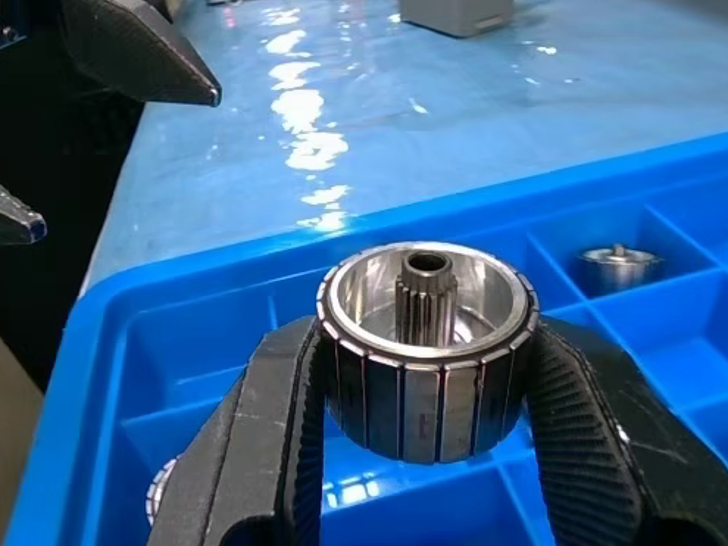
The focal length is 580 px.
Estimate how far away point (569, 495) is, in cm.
7.3
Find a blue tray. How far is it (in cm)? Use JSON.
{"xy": [441, 543], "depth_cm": 16.8}
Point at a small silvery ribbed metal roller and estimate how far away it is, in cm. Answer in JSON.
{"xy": [428, 323], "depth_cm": 9.1}
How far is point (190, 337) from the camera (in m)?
0.222
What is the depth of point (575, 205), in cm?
23.5
